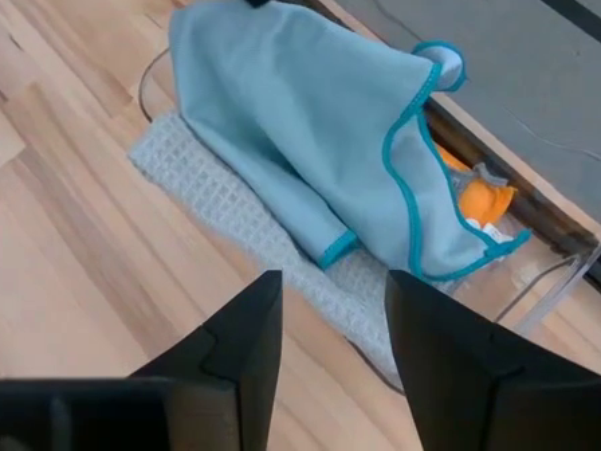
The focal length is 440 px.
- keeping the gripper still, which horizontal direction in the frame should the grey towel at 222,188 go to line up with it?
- right
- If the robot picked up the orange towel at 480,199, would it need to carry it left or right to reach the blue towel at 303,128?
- left
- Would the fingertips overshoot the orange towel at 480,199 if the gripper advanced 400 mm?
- yes
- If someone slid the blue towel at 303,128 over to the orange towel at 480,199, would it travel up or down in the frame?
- down
